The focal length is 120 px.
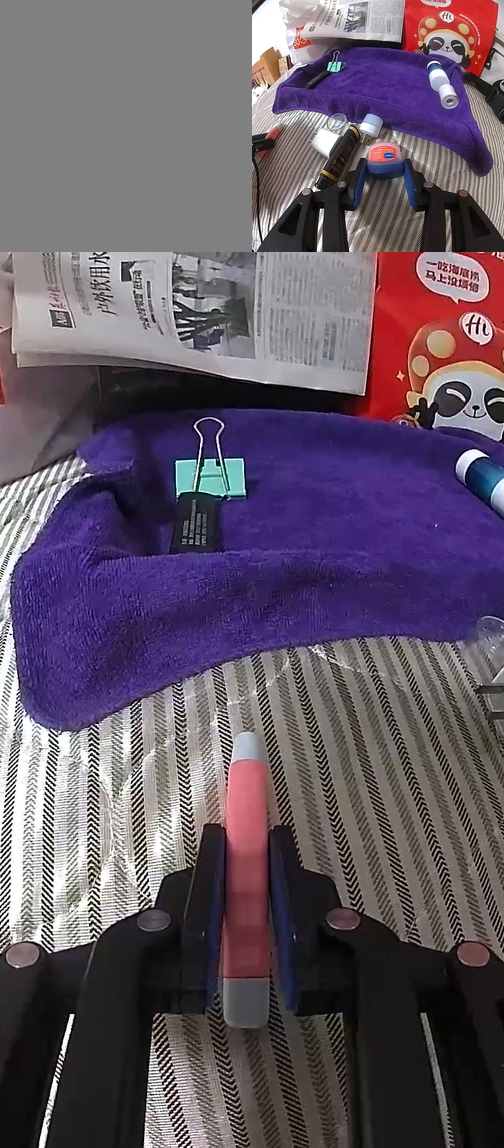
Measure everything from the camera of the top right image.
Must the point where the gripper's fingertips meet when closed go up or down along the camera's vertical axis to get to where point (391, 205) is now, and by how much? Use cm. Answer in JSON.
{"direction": "down", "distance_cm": 3.4}

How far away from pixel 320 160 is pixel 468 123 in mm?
179

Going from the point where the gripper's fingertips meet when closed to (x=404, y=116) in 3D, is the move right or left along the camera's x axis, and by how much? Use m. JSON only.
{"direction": "right", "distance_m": 0.019}

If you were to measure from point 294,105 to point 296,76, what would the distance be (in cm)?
7.6

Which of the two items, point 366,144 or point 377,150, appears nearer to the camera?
point 377,150

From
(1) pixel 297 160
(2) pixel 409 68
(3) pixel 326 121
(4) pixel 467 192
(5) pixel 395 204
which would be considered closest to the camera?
(4) pixel 467 192

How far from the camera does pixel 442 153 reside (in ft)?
0.409

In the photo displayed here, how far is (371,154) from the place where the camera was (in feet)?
0.379

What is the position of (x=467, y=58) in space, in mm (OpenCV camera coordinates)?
(217, -174, 199)

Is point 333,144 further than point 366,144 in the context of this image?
No

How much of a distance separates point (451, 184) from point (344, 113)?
15.6 centimetres

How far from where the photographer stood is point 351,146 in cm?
12.4

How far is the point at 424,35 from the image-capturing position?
0.210 meters

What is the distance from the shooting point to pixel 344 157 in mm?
117

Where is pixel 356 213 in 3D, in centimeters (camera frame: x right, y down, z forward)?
(-2.3, 8.5, 9.2)

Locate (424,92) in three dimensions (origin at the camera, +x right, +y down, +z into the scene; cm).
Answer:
(7.9, -5.9, 18.9)

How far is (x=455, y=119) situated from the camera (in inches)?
5.43

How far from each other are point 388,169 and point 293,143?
0.463 ft

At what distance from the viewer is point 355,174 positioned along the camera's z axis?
0.287ft

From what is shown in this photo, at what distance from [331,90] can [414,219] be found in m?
0.231

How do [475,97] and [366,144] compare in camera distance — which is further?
[475,97]

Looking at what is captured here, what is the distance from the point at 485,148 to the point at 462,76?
0.629ft

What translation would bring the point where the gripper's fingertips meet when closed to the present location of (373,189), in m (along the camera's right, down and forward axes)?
(-0.014, 0.021, -0.019)

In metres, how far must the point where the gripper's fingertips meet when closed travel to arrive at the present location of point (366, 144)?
0.032

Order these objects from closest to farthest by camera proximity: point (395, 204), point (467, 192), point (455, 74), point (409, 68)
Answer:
point (467, 192) → point (395, 204) → point (455, 74) → point (409, 68)

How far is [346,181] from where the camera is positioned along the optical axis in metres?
0.078

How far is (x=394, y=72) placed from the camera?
234mm
